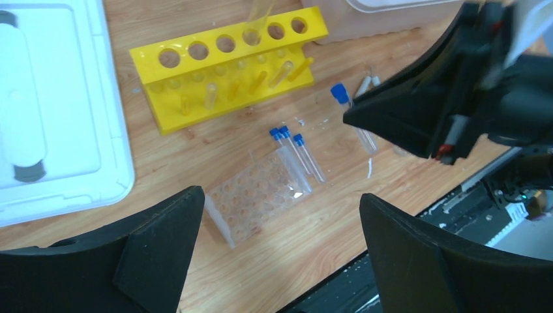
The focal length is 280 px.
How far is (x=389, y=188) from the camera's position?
1.532 feet

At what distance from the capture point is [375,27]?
0.427 meters

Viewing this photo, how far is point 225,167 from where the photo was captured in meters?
0.392

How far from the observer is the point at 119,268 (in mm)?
75

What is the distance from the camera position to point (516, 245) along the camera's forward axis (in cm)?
53.9

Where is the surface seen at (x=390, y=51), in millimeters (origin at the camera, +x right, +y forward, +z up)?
(193, 494, 190)

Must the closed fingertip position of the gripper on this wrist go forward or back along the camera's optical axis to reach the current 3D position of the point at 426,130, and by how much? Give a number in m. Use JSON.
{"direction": "forward", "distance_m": 0.072}

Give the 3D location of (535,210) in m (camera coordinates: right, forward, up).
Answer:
(0.511, 0.560, -0.104)

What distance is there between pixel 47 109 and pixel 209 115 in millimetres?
188

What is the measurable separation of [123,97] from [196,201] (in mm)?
292

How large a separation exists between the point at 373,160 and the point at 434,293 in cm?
40.5

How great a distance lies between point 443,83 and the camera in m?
0.181

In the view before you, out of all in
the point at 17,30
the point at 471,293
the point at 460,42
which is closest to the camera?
the point at 471,293

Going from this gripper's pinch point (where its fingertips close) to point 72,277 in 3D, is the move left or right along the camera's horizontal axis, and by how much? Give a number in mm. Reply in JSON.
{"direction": "left", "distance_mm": 43}

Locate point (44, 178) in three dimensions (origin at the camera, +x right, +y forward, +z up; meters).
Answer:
(-0.277, 0.325, -0.023)

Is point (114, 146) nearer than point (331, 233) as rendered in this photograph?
Yes

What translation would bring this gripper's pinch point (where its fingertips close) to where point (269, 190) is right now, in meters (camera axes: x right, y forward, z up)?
(-0.016, 0.253, -0.025)

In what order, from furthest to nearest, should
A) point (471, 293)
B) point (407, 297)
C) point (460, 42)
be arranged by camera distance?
point (460, 42) → point (407, 297) → point (471, 293)

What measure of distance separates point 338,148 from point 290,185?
10.2cm

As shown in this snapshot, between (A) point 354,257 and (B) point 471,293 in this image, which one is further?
(A) point 354,257

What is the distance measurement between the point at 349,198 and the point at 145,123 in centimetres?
31.4

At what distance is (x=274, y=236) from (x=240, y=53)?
24.8cm

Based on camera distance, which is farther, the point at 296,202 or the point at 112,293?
the point at 296,202

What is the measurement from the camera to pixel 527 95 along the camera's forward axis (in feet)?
0.553

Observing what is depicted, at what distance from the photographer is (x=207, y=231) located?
0.377 meters

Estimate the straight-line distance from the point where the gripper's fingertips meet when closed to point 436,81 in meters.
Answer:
0.127

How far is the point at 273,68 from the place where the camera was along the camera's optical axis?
412mm
